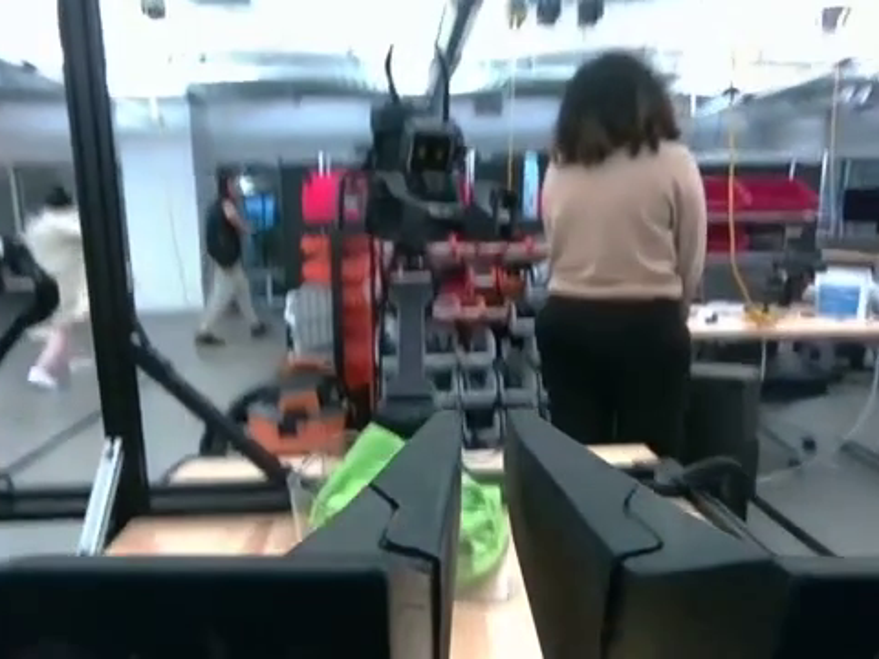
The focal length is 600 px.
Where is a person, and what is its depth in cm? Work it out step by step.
Location: (623, 275)
Edge pixels: (550, 247), (704, 256)
Size in the image = √((704 − 550)² + (256 − 247)²) = 154 px
True size ≈ 40.0 cm
Distance = focal length × true size ÷ size in the image = 600 × 40.0 ÷ 154 = 155.8 cm
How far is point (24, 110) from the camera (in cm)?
467.6
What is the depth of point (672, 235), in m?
1.53
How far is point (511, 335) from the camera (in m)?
2.48
